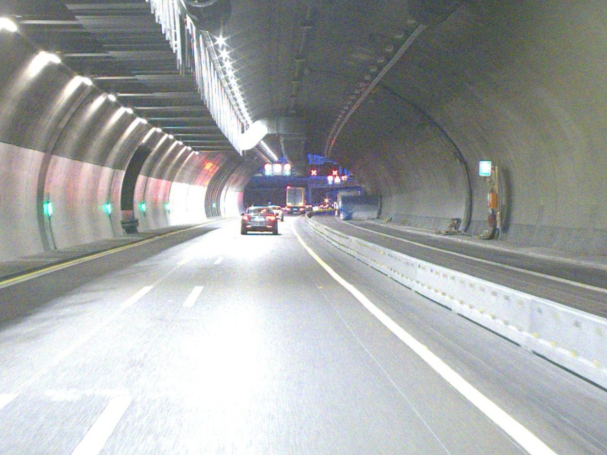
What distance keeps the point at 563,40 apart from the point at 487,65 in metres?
13.4

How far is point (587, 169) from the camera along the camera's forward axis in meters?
55.3

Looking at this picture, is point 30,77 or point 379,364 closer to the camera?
point 379,364

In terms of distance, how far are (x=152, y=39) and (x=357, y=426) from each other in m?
27.1

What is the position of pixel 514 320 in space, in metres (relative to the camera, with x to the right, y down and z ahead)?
(2.45, 1.07, 19.79)

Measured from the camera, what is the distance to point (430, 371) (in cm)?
1569

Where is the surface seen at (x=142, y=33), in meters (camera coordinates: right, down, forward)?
(-3.46, -4.13, 36.31)

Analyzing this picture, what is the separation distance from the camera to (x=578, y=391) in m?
14.1

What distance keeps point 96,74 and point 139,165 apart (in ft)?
99.1

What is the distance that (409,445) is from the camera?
10.9 m

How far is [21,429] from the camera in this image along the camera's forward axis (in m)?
11.4

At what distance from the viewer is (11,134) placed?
40884 millimetres

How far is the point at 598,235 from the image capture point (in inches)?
2079

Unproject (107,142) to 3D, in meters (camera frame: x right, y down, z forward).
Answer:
(-7.08, -3.07, 61.33)

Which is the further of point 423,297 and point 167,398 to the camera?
point 423,297

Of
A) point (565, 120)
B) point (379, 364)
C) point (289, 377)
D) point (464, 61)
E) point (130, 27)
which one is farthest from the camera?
point (464, 61)

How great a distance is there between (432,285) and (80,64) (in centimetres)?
1792

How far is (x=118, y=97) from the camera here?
55.4 metres

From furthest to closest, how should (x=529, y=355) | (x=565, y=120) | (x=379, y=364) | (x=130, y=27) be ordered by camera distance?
(x=565, y=120), (x=130, y=27), (x=529, y=355), (x=379, y=364)

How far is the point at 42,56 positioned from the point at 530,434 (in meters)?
28.6

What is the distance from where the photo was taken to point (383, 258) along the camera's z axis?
41947 mm

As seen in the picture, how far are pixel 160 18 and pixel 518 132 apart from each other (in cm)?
3471
